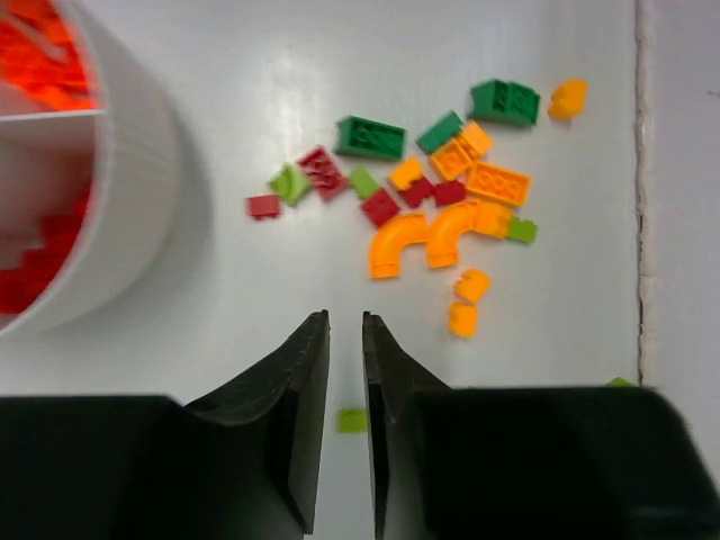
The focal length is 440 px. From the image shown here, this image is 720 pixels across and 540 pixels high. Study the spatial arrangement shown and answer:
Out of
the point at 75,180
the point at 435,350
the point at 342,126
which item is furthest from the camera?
the point at 435,350

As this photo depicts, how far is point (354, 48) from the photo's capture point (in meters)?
0.227

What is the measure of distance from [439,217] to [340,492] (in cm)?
16.0

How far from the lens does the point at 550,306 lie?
242 mm

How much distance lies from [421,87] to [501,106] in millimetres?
42

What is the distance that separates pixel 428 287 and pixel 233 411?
176 mm

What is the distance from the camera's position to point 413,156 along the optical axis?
0.231 m

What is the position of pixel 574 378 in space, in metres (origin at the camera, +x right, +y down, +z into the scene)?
(0.118, 0.061, 0.246)

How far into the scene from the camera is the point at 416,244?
23.6 centimetres

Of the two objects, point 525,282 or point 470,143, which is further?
point 525,282

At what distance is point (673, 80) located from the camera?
0.768ft

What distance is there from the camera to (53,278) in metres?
0.177

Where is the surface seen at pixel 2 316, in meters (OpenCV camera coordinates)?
(-0.142, 0.018, 0.171)

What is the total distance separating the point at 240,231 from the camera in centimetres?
23.0

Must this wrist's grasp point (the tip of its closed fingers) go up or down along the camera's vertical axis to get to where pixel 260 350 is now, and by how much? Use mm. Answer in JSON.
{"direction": "down", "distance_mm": 24}

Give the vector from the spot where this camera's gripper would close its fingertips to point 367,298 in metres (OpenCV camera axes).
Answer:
(0.008, -0.003, 0.087)

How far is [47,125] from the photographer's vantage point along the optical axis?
0.469 ft

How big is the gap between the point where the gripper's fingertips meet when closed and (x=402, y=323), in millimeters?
94

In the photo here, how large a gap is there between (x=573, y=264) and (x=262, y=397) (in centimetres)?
21.1

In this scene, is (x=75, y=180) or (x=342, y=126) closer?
(x=75, y=180)

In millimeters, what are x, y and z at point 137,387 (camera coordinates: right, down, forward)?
(-120, 62, 233)

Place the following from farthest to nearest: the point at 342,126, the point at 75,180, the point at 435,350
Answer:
the point at 435,350, the point at 342,126, the point at 75,180

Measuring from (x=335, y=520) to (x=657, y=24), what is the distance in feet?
1.052

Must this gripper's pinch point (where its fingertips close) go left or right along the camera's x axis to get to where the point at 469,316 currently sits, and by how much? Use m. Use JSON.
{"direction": "right", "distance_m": 0.061}

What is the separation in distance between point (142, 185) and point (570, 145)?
0.211 meters

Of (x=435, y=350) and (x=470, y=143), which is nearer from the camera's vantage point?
(x=470, y=143)

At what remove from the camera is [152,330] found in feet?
0.757
